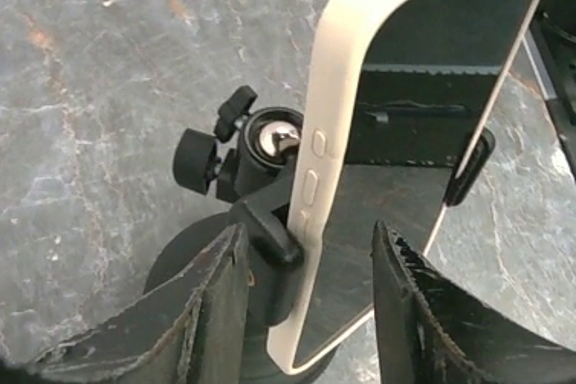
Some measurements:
In the gripper's forward direction, the gap from the tips to the phone stand at 252,176 measures 1.1 inches.
With respect to the fingers, the phone stand at 252,176 is located on the left.
